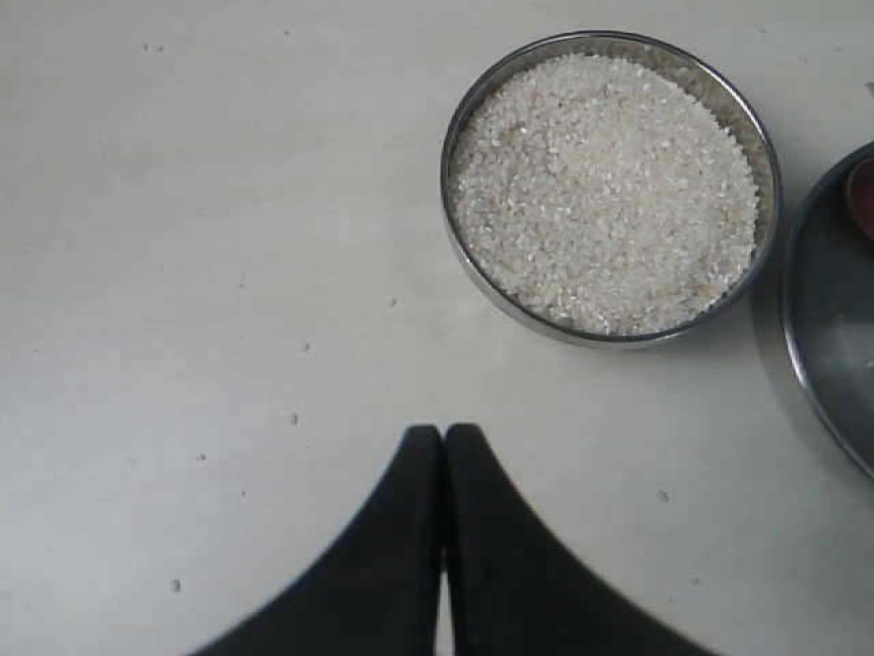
- Would the bowl make it through a 6 centimeters-wide passage?
- no
